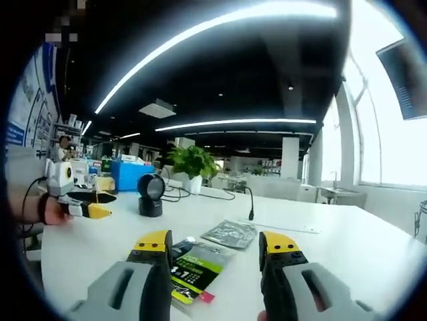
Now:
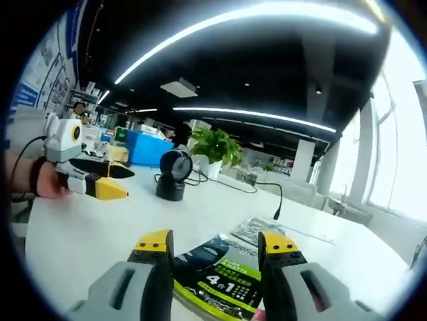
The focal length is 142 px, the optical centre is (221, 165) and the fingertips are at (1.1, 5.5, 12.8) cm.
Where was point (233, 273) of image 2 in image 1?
[191, 264]
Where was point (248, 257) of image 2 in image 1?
[208, 253]
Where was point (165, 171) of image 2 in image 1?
[143, 193]
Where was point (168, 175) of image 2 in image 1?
[146, 196]
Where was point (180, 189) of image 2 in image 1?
[157, 206]
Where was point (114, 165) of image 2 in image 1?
[100, 193]
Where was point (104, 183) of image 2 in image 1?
[94, 207]
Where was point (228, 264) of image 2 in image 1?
[189, 258]
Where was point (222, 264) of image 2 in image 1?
[183, 259]
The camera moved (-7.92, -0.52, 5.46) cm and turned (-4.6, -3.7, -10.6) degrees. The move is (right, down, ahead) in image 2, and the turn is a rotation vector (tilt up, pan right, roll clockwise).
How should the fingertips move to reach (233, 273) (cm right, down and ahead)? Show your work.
In image 1: (191, 264)
Lens distortion: too large to triangulate
Depth ~ 14.3 cm
Right of the camera ~ 1.5 cm
Down from the camera ~ 13.8 cm
Offset = (right, down, depth) - fingertips = (1.5, 13.8, 14.3) - (1.1, 5.5, 12.8) = (0.4, 8.3, 1.5) cm
If I closed now, would that point be between the fingertips? no
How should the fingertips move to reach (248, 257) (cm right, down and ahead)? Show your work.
In image 1: (208, 253)
Lens distortion: too large to triangulate
Depth ~ 18.6 cm
Right of the camera ~ 4.2 cm
Down from the camera ~ 14.3 cm
Offset = (right, down, depth) - fingertips = (4.2, 14.3, 18.6) - (1.1, 5.5, 12.8) = (3.1, 8.8, 5.8) cm
If I closed now, would that point be between the fingertips? no
